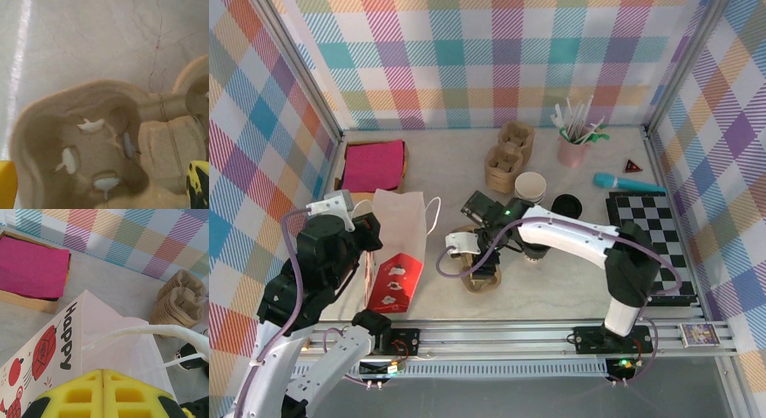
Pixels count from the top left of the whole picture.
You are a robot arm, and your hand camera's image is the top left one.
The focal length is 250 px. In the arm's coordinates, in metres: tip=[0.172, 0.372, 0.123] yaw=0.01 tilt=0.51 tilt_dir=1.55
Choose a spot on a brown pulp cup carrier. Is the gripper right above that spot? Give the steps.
Brown pulp cup carrier: pixel (107, 175)
Where the gripper would land: (99, 131)
Offset right in the image ~ 0.006 m
Offset up in the image ~ -0.034 m
Image right, in the arm's axes = (cos(yaw), sin(yaw)) = (cos(0.01), sin(0.01)) = (1.000, 0.010)
Image up, in the arm's axes = (-sin(yaw), cos(yaw)) = (-0.010, 1.000)
Move = offset right * image right + offset up * image up = 0.006 * (1.000, 0.010) + (-0.034) * (-0.010, 1.000) = (0.006, -0.034) m
Goal = tip + move = (0.172, 0.372) + (0.006, -0.034) = (0.178, 0.338) m
Length of the move = sqrt(0.006**2 + (-0.034)**2) = 0.035 m
Lined up (within 0.02 m)? 0.035 >= 0.02, so no
